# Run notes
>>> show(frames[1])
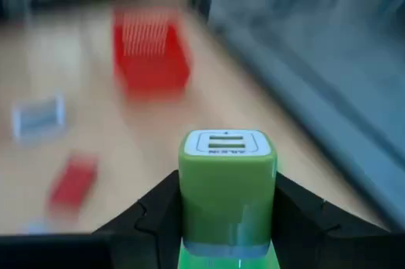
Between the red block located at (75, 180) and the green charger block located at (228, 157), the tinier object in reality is the green charger block.
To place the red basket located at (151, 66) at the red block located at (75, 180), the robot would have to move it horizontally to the left in the image.
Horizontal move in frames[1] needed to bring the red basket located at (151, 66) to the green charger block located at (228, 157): right.
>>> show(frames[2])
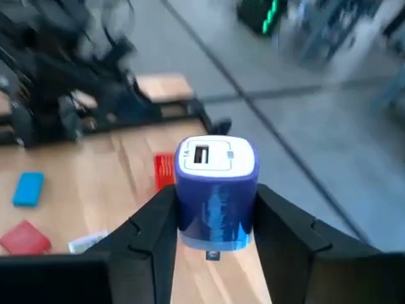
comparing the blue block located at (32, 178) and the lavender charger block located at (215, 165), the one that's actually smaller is the lavender charger block.
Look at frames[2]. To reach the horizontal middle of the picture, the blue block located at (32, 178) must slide right.
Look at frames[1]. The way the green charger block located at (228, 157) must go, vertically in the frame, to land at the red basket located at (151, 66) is up.
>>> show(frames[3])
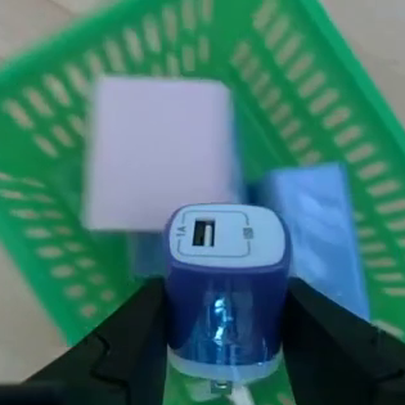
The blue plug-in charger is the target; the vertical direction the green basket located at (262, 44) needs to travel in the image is down.
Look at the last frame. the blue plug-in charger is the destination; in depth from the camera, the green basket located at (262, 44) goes closer
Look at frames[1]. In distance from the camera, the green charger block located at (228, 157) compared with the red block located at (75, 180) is closer.
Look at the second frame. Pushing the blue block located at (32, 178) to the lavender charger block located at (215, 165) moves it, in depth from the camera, closer
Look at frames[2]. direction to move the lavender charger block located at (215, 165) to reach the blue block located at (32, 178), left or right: left
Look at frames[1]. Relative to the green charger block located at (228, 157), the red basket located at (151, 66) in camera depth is farther.
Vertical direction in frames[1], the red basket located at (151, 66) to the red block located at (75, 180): down.
